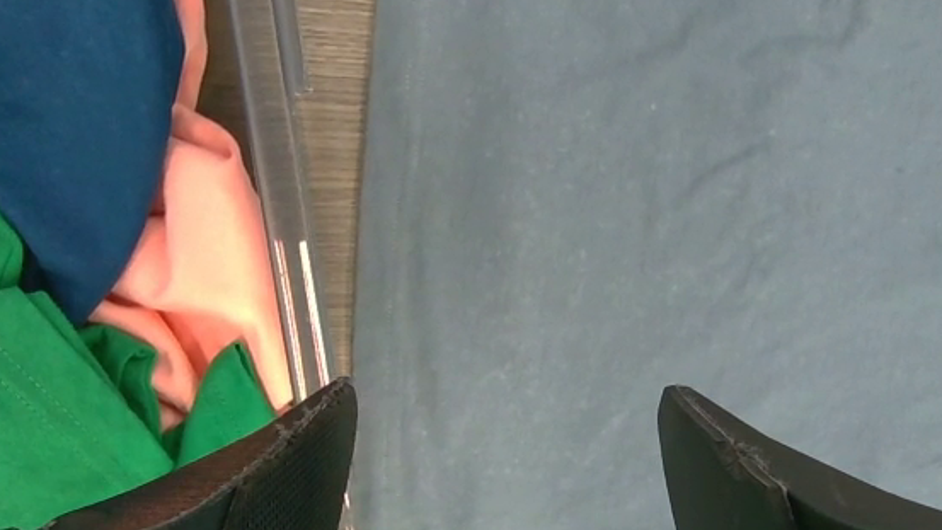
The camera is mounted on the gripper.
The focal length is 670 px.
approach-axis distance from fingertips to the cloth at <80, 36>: 11.1 cm
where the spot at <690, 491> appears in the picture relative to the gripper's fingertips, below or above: below
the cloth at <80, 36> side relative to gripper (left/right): left
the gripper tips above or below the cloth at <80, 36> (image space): below
